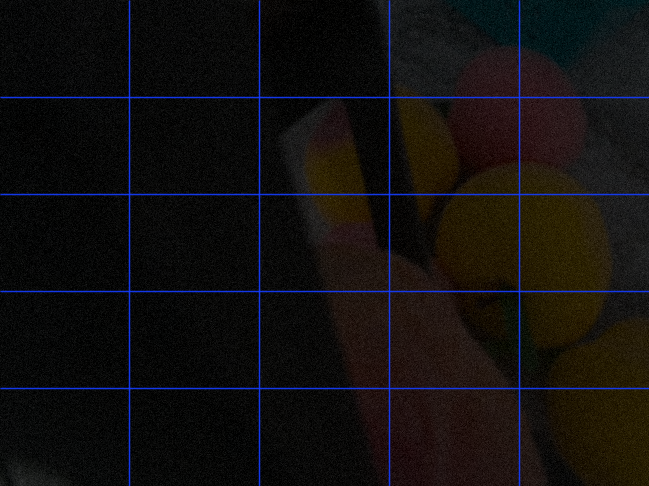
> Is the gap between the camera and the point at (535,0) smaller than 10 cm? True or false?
False
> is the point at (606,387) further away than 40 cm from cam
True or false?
False
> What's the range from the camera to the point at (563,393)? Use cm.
About 23.6 cm
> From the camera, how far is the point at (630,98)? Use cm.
About 34.6 cm
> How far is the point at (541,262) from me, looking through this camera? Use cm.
About 23.5 cm
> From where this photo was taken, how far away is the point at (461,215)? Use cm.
About 25.3 cm
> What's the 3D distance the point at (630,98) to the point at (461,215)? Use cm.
About 18.3 cm
